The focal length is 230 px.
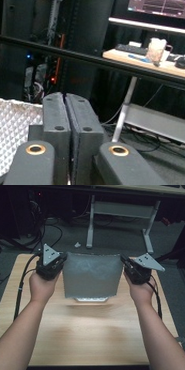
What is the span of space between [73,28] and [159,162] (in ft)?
4.041

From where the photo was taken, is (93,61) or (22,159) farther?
(93,61)

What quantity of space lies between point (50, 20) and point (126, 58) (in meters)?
1.087

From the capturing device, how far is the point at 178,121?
1569 mm

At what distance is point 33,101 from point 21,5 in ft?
2.458

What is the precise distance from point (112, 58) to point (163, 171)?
924 mm

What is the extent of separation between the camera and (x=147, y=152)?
6.051 ft

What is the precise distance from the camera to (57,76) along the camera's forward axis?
207.8cm

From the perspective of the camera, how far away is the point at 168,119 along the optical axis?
1.583 m

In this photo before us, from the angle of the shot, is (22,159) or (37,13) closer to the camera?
(22,159)

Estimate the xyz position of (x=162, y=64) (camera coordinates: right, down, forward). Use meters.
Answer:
(0.312, -0.127, 1.172)

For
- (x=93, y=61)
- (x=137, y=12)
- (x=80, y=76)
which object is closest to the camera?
(x=93, y=61)

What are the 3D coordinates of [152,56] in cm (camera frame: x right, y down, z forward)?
(26.9, -16.8, 117.2)

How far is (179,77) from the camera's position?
3.231ft

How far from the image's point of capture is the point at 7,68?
144.5 centimetres

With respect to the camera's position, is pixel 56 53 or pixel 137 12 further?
pixel 137 12

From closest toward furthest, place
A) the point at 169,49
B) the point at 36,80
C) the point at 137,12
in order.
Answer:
1. the point at 169,49
2. the point at 137,12
3. the point at 36,80

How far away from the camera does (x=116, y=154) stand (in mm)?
73

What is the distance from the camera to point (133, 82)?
5.113 ft

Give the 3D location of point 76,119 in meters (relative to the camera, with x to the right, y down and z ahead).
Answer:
(-0.006, 0.010, 0.090)

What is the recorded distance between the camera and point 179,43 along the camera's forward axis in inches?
65.50

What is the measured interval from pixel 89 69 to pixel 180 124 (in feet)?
2.170

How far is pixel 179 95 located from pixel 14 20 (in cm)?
129.6
